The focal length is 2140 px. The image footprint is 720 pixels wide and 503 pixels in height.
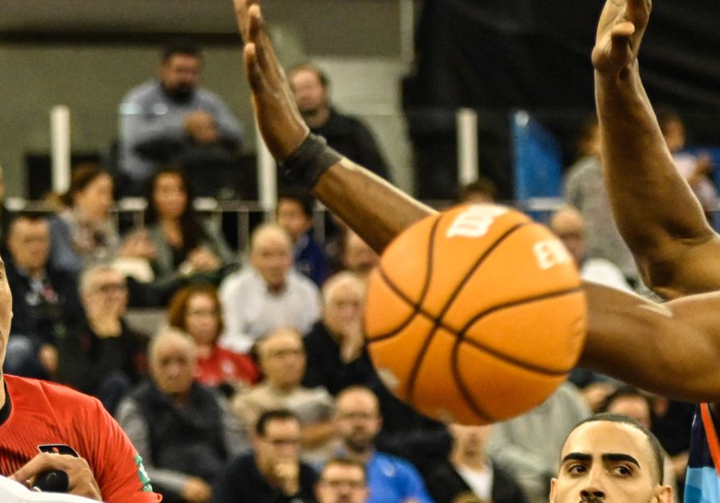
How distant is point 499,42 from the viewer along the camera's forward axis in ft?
60.0

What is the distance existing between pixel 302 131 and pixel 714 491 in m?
1.25

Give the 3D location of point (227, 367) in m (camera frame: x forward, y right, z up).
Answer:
(13.81, -0.86, -0.75)

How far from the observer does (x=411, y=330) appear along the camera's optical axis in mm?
4262

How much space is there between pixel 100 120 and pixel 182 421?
486cm

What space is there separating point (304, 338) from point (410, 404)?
31.9 feet

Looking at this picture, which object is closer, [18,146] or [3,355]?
[3,355]

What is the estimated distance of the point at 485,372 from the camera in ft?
13.8

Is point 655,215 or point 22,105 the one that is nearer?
point 655,215

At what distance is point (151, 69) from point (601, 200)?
628cm

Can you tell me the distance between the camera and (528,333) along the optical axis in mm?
4191

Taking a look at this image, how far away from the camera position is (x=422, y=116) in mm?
16942

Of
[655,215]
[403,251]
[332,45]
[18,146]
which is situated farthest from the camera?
[332,45]

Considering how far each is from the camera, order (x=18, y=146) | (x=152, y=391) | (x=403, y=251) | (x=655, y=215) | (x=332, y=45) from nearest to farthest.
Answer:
(x=403, y=251)
(x=655, y=215)
(x=152, y=391)
(x=18, y=146)
(x=332, y=45)

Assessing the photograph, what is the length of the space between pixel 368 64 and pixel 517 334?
16.3m

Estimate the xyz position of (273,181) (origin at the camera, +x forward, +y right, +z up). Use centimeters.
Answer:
(1708, -69, 56)

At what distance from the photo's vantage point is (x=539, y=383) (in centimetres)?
421

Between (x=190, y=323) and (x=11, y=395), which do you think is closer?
(x=11, y=395)

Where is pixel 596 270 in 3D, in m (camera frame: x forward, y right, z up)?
(14.37, 1.59, -0.13)

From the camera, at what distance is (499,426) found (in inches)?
526

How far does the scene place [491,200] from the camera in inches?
604

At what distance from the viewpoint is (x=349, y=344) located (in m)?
13.8

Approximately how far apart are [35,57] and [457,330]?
53.5ft
